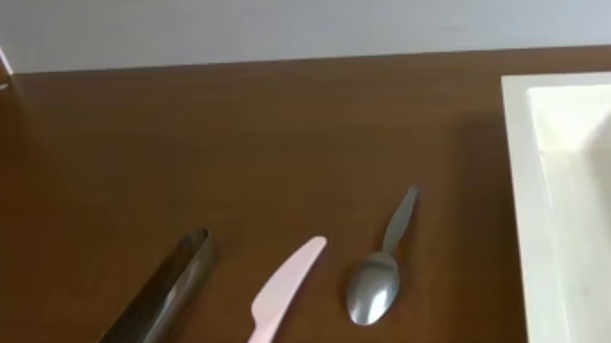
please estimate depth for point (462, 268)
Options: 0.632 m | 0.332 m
0.332 m
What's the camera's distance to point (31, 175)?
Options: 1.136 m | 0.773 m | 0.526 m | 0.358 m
0.526 m
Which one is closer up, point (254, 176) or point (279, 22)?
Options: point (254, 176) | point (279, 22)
point (254, 176)
